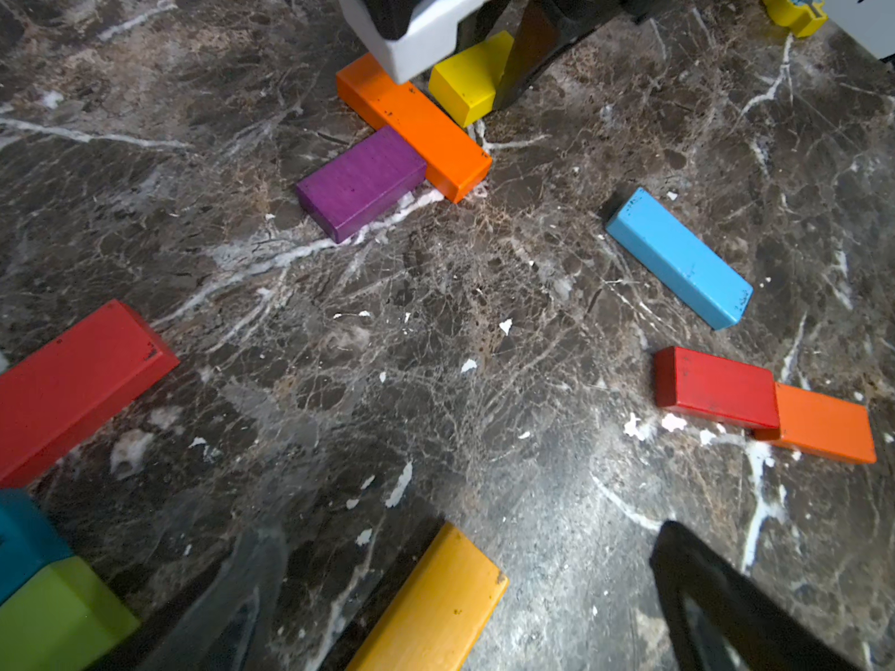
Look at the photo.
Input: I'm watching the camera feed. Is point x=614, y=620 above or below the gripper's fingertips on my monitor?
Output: Below
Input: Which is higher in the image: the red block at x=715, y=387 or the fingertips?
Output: The red block at x=715, y=387
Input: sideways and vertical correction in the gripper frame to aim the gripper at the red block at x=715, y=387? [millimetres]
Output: Right by 129 mm; down by 24 mm
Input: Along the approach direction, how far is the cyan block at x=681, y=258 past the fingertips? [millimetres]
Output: 143 mm
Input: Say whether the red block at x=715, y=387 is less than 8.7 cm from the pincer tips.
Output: Nope
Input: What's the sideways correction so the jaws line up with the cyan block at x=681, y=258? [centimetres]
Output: Right by 12.4 cm
